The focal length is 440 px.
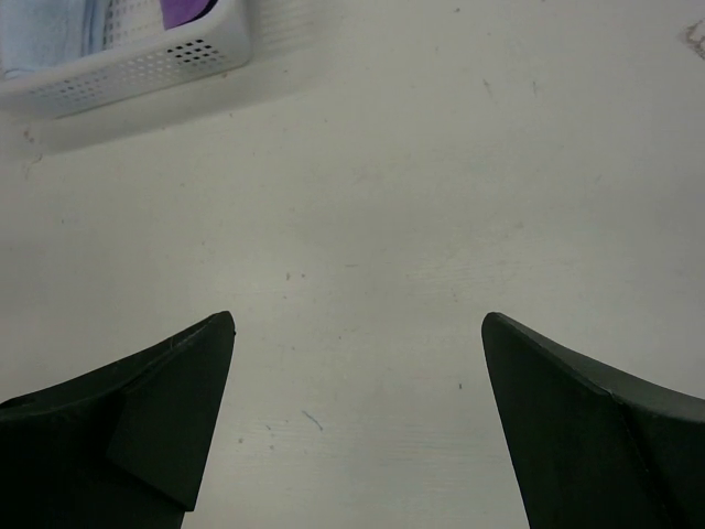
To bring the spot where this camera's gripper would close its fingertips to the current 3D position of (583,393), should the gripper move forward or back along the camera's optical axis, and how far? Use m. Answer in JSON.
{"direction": "back", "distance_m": 0.067}

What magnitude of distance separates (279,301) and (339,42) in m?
0.27

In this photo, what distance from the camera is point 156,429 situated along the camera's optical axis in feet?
0.31

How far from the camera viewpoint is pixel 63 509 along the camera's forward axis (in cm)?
6.8

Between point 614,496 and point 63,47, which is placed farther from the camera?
point 63,47

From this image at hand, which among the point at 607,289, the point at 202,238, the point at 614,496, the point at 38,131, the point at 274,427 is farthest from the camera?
the point at 38,131

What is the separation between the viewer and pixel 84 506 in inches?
2.82

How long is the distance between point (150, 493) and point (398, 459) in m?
0.31

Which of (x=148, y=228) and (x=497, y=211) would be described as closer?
(x=497, y=211)

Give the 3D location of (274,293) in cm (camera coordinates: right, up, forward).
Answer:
(-8.3, -2.1, 41.5)

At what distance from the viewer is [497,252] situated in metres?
0.37

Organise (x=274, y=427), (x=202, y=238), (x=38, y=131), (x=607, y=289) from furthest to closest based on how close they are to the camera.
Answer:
(x=38, y=131)
(x=202, y=238)
(x=274, y=427)
(x=607, y=289)

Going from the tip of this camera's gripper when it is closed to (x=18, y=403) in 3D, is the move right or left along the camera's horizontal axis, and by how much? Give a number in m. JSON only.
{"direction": "left", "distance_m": 0.059}

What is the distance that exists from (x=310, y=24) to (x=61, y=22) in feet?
0.90

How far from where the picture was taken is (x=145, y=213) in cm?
46.2

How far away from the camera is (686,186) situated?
0.34 metres

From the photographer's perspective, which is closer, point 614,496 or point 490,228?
point 614,496

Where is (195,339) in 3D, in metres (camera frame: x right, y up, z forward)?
(-0.045, -0.018, 0.116)

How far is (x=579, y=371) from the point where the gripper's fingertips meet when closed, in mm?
75

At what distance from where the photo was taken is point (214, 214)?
442 mm

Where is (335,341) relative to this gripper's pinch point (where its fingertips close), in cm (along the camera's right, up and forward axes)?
(-2.2, -4.6, 24.6)

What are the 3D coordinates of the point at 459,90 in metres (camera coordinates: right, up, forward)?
(0.091, 0.166, 0.397)

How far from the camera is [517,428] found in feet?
0.39

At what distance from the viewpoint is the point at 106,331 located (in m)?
0.46

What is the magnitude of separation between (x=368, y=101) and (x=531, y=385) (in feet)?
1.20

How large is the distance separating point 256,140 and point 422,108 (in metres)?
0.17

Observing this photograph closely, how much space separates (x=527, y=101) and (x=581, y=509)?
1.217 ft
